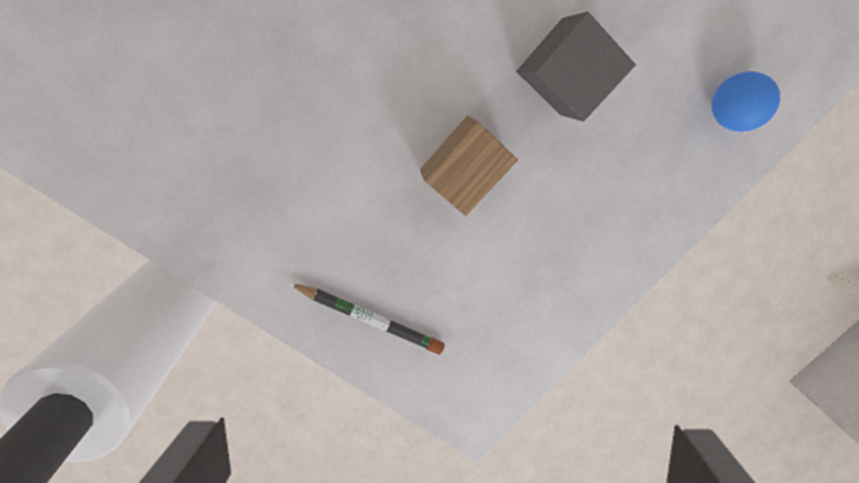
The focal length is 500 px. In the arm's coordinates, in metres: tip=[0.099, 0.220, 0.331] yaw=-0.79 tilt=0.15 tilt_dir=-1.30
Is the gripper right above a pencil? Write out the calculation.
Pencil: pixel (371, 318)
Spot straight below the gripper: (397, 177)
Offset right in the image ≈ -0.024 m
Offset up in the image ≈ -0.105 m
Image right, in the arm's axes = (cos(yaw), sin(yaw)) = (cos(-0.79), sin(-0.79)) = (0.704, -0.710)
Image up, in the arm's axes = (-sin(yaw), cos(yaw)) = (0.710, 0.704)
Move = offset right × image right + offset up × image up = -0.024 × (0.704, -0.710) + (-0.105) × (0.710, 0.704) = (-0.091, -0.057) m
Target = tip + move = (0.099, 0.220) + (-0.091, -0.057) = (0.008, 0.163) m
Distance to move = √((-0.091)² + (-0.057)²) = 0.107 m
Lined up (within 0.02 m)? 0.107 ≥ 0.02, so no
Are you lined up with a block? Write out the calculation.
Block: pixel (467, 165)
Spot straight below the gripper: (397, 177)
Offset right in the image ≈ 0.044 m
Offset up in the image ≈ 0.014 m
Image right, in the arm's axes = (cos(yaw), sin(yaw)) = (cos(-0.79), sin(-0.79)) = (0.704, -0.710)
Image up, in the arm's axes = (-sin(yaw), cos(yaw)) = (0.710, 0.704)
Move = offset right × image right + offset up × image up = 0.044 × (0.704, -0.710) + 0.014 × (0.710, 0.704) = (0.041, -0.021) m
Target = tip + move = (0.099, 0.220) + (0.041, -0.021) = (0.140, 0.199) m
Distance to move = √(0.041² + (-0.021)²) = 0.046 m
Lined up (within 0.02 m)? 0.046 ≥ 0.02, so no
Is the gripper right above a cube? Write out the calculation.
Cube: pixel (576, 66)
Spot straight below the gripper: (397, 177)
Offset right in the image ≈ 0.107 m
Offset up in the image ≈ 0.074 m
Image right, in the arm's axes = (cos(yaw), sin(yaw)) = (cos(-0.79), sin(-0.79)) = (0.704, -0.710)
Image up, in the arm's axes = (-sin(yaw), cos(yaw)) = (0.710, 0.704)
Move = offset right × image right + offset up × image up = 0.107 × (0.704, -0.710) + 0.074 × (0.710, 0.704) = (0.128, -0.024) m
Target = tip + move = (0.099, 0.220) + (0.128, -0.024) = (0.227, 0.196) m
Distance to move = √(0.128² + (-0.024)²) = 0.130 m
Lined up (within 0.02 m)? 0.130 ≥ 0.02, so no
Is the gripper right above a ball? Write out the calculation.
Ball: pixel (745, 101)
Spot straight below the gripper: (397, 177)
Offset right in the image ≈ 0.225 m
Offset up in the image ≈ 0.051 m
Image right, in the arm's axes = (cos(yaw), sin(yaw)) = (cos(-0.79), sin(-0.79)) = (0.704, -0.710)
Image up, in the arm's axes = (-sin(yaw), cos(yaw)) = (0.710, 0.704)
Move = offset right × image right + offset up × image up = 0.225 × (0.704, -0.710) + 0.051 × (0.710, 0.704) = (0.195, -0.124) m
Target = tip + move = (0.099, 0.220) + (0.195, -0.124) = (0.294, 0.096) m
Distance to move = √(0.195² + (-0.124)²) = 0.231 m
Lined up (within 0.02 m)? 0.231 ≥ 0.02, so no
